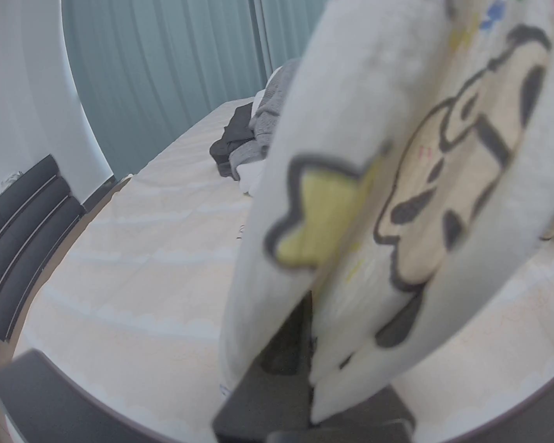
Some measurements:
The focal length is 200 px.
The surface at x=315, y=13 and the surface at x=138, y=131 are 157 cm apart.
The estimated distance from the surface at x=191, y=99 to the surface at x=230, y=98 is 29 cm.
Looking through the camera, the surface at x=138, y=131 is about 141 cm away.
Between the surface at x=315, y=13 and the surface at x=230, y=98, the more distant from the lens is the surface at x=230, y=98.
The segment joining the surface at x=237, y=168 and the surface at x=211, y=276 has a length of 14 cm.
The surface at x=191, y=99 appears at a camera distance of 125 cm.
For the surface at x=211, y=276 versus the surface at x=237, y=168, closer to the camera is the surface at x=211, y=276.
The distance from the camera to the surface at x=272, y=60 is 105 cm.
